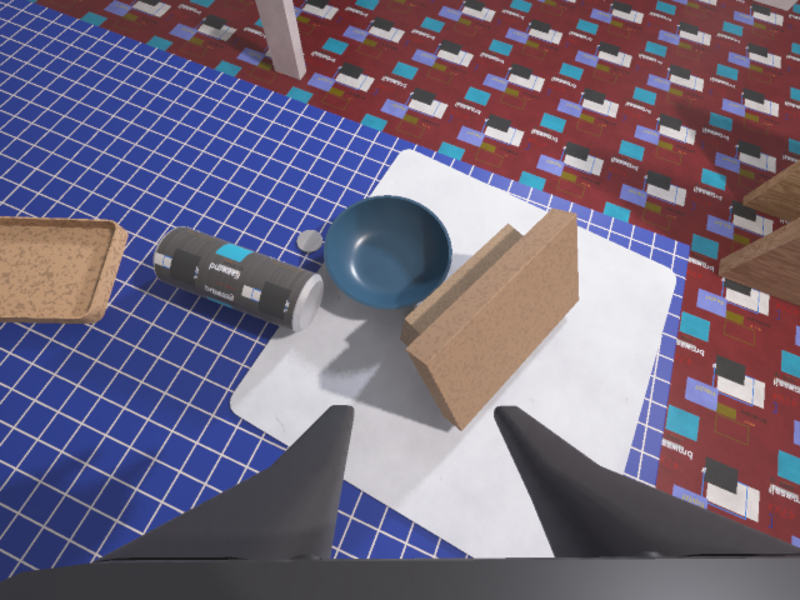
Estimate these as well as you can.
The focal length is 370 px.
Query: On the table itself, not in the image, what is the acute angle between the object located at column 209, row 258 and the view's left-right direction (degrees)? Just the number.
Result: 20
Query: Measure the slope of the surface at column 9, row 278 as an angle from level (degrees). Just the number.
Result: 0
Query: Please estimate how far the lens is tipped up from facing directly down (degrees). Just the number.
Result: 21
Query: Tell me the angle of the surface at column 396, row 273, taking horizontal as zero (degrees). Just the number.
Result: 0
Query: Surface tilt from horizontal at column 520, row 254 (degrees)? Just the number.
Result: 33
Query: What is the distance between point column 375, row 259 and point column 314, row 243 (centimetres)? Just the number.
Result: 6
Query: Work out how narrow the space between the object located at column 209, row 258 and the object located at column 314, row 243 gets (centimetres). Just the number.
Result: 4
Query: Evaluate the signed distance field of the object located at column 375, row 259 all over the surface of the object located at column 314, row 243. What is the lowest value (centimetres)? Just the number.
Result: 3
